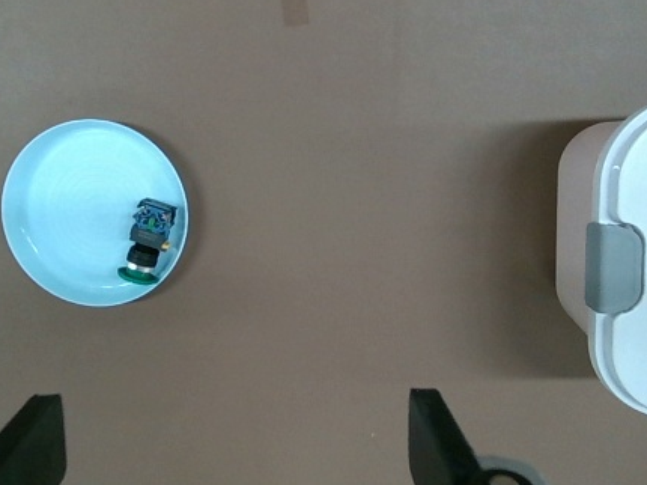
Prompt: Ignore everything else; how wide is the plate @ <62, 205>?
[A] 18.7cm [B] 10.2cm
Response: A

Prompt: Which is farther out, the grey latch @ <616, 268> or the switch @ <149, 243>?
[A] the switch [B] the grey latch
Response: A

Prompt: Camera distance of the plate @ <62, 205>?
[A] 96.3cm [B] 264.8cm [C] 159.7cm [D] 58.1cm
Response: D

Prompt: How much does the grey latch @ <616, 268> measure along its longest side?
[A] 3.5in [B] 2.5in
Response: B

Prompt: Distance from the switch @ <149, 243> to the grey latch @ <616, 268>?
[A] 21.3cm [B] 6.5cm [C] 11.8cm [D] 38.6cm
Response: D

